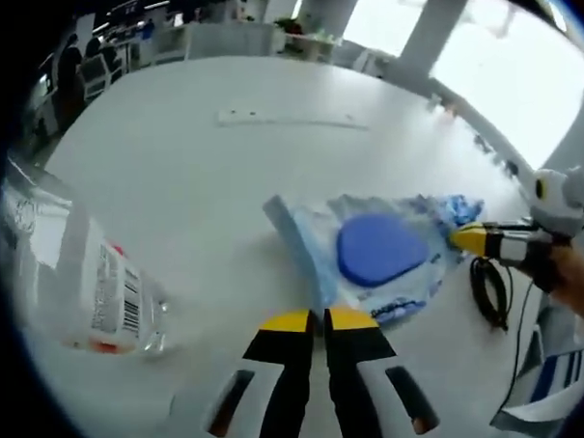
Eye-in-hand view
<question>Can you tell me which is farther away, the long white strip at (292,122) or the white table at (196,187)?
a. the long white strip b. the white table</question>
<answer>a.</answer>
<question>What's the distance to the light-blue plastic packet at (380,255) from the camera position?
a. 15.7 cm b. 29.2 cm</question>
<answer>a.</answer>
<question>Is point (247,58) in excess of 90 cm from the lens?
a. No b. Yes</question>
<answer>a.</answer>
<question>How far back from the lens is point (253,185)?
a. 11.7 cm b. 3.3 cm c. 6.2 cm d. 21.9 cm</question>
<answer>d.</answer>
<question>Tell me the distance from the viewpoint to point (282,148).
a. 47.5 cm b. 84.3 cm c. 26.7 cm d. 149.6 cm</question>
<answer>c.</answer>
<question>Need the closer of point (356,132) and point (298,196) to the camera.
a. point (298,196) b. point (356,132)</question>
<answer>a.</answer>
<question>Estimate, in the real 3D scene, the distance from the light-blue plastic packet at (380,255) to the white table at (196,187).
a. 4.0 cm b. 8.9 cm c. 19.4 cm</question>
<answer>c.</answer>
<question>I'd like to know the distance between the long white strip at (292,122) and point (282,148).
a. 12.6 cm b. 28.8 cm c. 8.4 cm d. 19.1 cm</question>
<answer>c.</answer>
